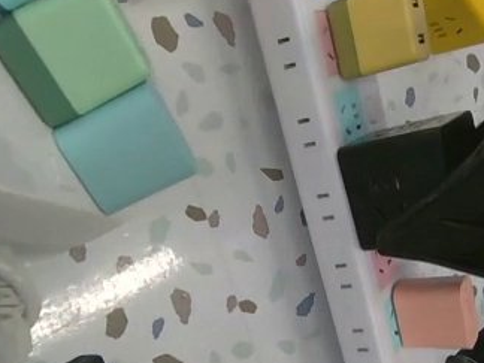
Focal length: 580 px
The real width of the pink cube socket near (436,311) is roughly two inches.
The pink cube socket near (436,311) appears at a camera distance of fourteen inches.
